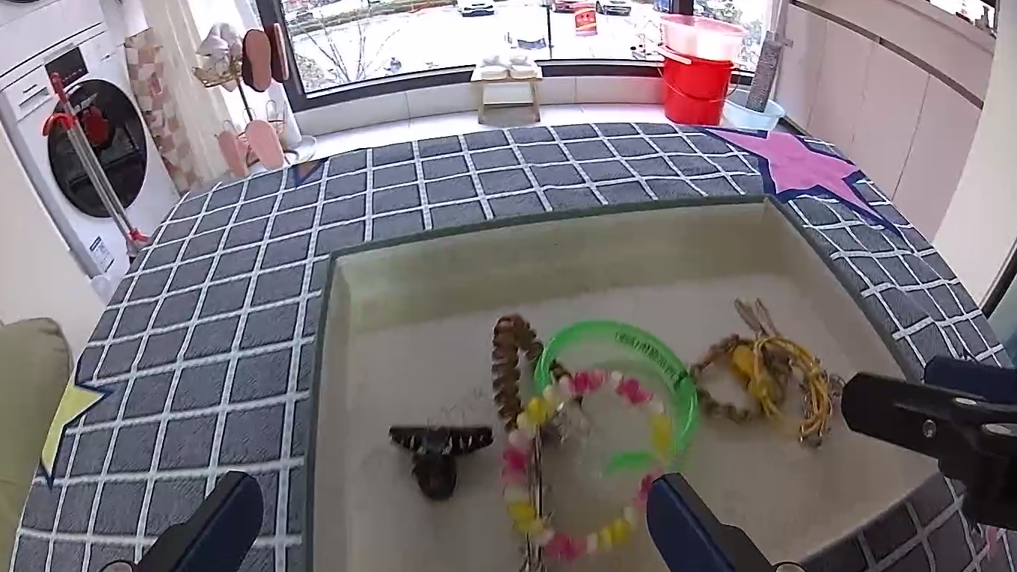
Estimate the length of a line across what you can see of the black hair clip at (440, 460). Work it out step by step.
Real size ≈ 3.0 cm
Edge pixels: (440, 426), (440, 499)
Size in pixels = 499 - 426 = 73 px
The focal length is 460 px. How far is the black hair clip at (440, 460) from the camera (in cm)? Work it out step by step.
Distance = focal length · real size / size in pixels = 460 · 3.0 / 73 = 18.9 cm
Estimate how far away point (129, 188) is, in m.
1.282
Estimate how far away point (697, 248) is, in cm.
25.8
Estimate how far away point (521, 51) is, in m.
1.676
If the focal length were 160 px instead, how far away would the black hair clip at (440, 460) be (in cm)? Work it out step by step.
Distance = focal length · real size / size in pixels = 160 · 3.0 / 73 = 6.6 cm
